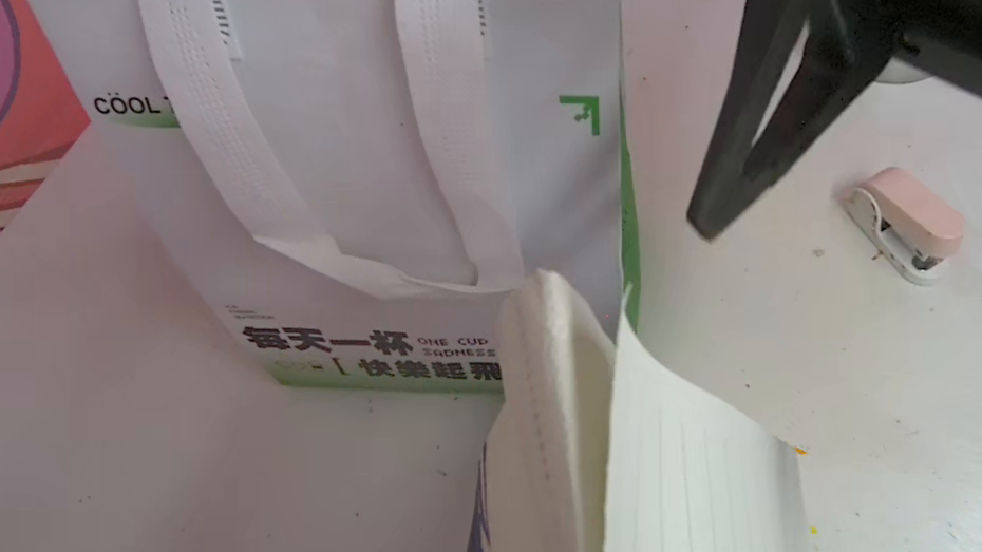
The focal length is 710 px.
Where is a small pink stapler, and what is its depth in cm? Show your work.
Location: (895, 207)
Opposite edges: (857, 184), (947, 257)
Size in the image = √((947 − 857)² + (257 − 184)²) = 116 px
True size ≈ 6.2 cm
Depth = focal length × true size ÷ size in the image = 710 × 6.2 ÷ 116 = 37.9 cm
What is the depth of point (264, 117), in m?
0.243
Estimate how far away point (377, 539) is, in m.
0.364
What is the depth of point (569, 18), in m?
0.217
